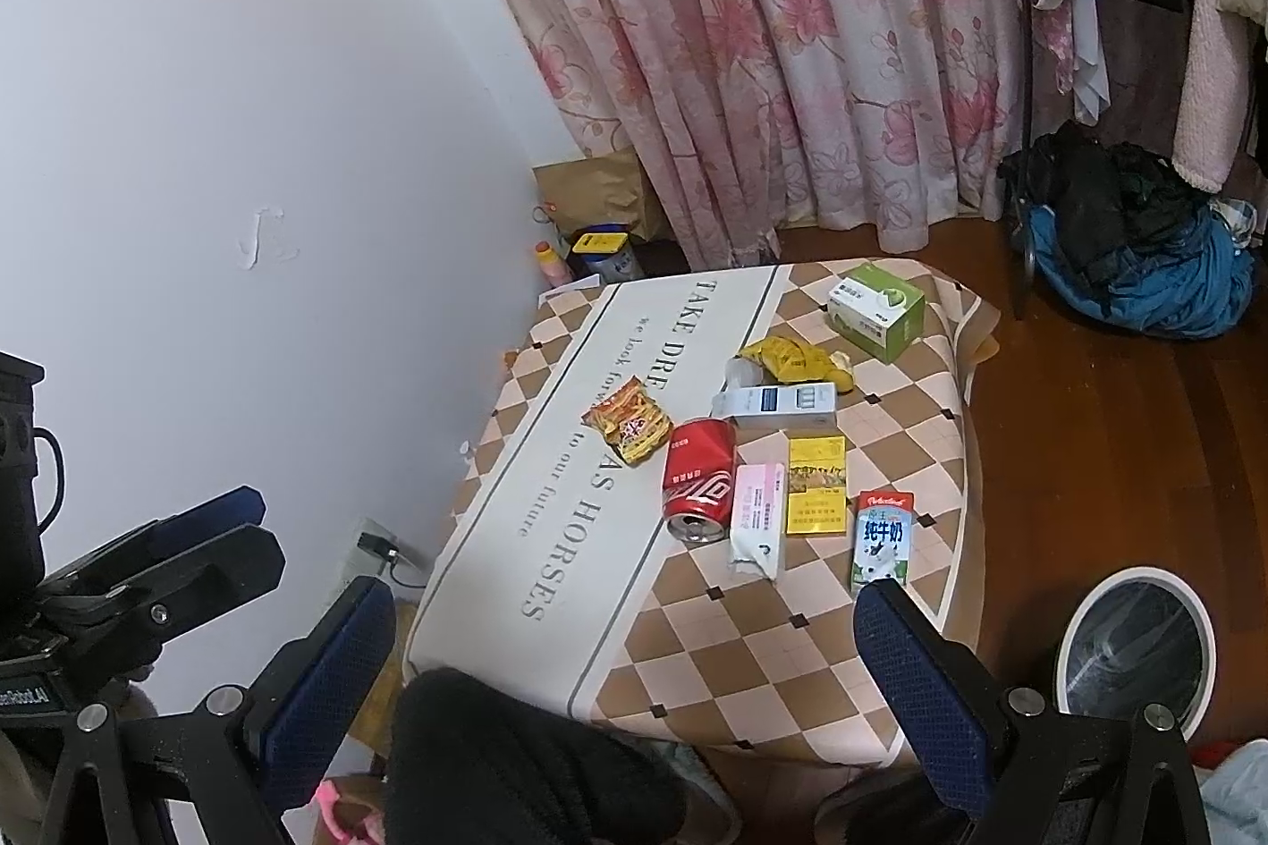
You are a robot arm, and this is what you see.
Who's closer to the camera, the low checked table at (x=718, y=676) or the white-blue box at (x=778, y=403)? low checked table
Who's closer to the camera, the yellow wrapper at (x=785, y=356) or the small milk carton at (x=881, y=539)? small milk carton
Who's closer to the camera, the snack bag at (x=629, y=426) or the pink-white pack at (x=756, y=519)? pink-white pack
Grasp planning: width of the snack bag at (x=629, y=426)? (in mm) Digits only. 72
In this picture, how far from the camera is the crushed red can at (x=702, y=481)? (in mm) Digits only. 496
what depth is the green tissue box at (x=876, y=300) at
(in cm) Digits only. 52.3
